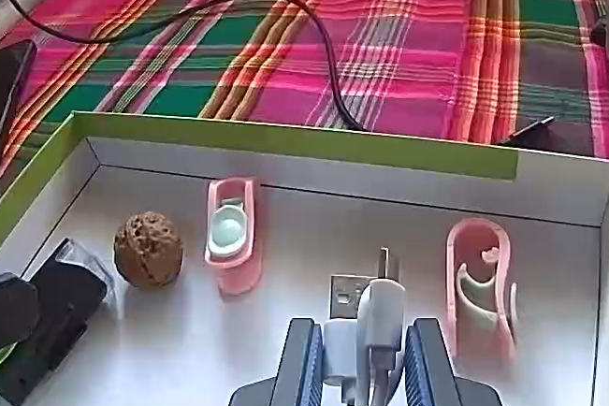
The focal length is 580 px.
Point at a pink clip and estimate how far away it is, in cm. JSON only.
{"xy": [481, 286], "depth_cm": 18.2}
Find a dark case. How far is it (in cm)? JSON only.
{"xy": [53, 314], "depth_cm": 18.9}
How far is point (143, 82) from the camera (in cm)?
32.2
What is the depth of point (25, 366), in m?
0.178
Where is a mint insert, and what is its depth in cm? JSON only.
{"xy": [233, 235], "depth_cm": 20.0}
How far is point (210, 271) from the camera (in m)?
0.217
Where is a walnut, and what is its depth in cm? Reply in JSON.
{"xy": [149, 251], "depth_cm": 20.1}
